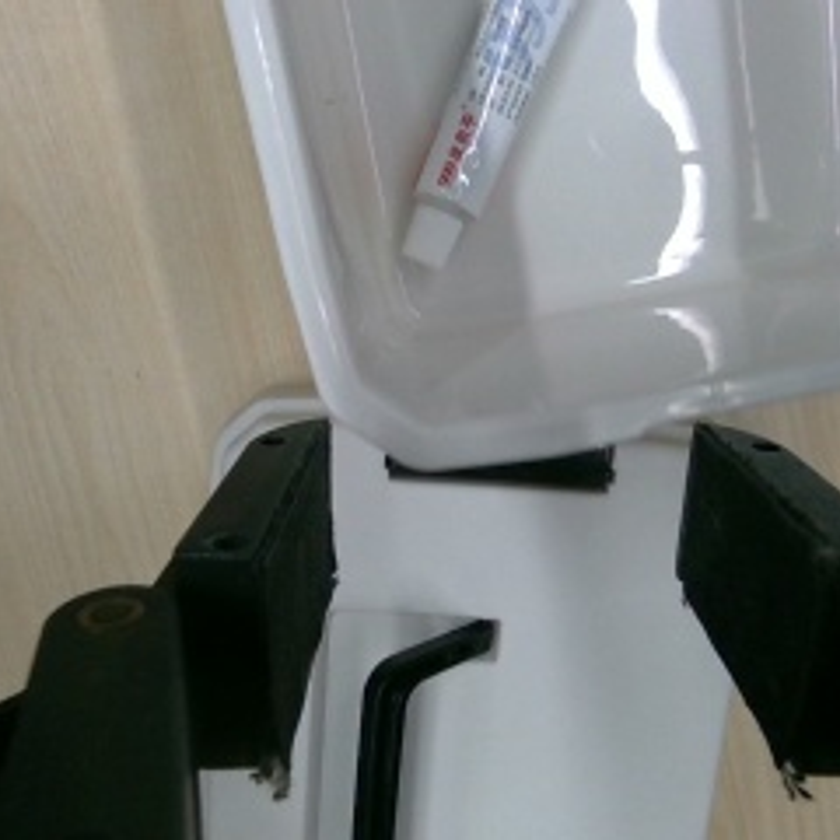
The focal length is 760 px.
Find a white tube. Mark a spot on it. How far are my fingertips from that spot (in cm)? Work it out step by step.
Where the fingertips would meet: at (493, 464), depth: about 11.2 cm
White tube: at (446, 204), depth: about 22.2 cm
Forward = object depth - fingertip depth = 22.2 - 11.2 = 11.0 cm
Right of the fingertips: about -0.5 cm
Down from the fingertips: about -6.9 cm
Straight-line distance = sqrt(forward^2 + right^2 + down^2) = sqrt(11.0^2 + (-0.5)^2 + (-6.9)^2) = 13.0 cm
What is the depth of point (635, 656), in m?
0.25
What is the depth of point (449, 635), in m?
0.24
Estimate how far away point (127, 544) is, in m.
0.26
